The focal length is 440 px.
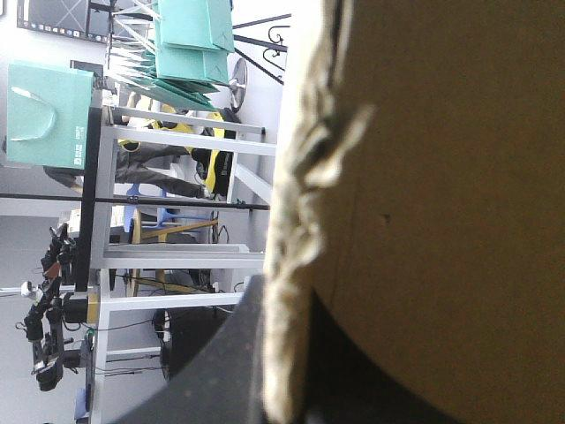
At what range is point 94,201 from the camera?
173.5 centimetres

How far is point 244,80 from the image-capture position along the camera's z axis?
3440mm

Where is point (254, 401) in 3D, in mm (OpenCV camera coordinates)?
(-3, 30, 63)

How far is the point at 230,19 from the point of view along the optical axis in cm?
203.6

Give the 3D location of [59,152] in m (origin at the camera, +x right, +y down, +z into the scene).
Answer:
(-1.004, -0.173, 2.016)

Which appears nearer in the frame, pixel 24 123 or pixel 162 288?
pixel 24 123

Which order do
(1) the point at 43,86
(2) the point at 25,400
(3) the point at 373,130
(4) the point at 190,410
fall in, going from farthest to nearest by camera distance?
1. (2) the point at 25,400
2. (1) the point at 43,86
3. (3) the point at 373,130
4. (4) the point at 190,410

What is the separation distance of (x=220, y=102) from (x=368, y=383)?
147.76 inches

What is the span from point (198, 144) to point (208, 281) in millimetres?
1978

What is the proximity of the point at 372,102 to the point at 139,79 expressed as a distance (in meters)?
2.134

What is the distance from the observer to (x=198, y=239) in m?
4.165

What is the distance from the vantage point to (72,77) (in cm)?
194.1

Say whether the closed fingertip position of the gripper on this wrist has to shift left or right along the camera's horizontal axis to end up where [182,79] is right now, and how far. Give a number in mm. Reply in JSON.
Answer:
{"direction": "left", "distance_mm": 440}

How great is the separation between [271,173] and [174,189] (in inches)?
61.82

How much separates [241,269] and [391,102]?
2834mm

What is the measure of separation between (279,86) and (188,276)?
6.573 ft

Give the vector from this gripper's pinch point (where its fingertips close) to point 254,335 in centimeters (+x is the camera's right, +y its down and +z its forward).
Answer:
(-0.6, -0.4, -3.6)

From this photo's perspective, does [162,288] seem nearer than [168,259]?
No

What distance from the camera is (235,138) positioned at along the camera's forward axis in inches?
128.86

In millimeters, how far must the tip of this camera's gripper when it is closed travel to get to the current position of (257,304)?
25

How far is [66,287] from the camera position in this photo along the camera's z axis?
2067 mm

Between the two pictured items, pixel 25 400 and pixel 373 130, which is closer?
pixel 373 130

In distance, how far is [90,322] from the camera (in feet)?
6.637

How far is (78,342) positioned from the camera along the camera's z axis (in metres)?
2.484

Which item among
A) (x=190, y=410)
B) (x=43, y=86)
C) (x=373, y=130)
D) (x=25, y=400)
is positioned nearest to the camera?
(x=190, y=410)

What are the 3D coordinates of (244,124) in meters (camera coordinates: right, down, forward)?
(-0.257, -0.501, 3.303)

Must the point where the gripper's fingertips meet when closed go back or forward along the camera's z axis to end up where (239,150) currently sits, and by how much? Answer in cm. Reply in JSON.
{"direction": "forward", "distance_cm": 193.0}
